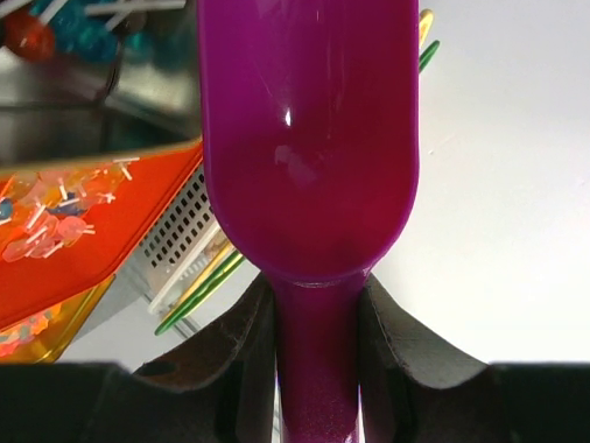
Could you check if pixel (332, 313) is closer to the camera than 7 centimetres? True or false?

false

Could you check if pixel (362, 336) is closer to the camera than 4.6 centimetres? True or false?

false

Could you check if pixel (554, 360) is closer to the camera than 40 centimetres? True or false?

false

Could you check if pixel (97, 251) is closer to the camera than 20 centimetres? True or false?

false

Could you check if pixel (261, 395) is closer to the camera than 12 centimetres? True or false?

true

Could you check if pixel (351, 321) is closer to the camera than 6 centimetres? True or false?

false

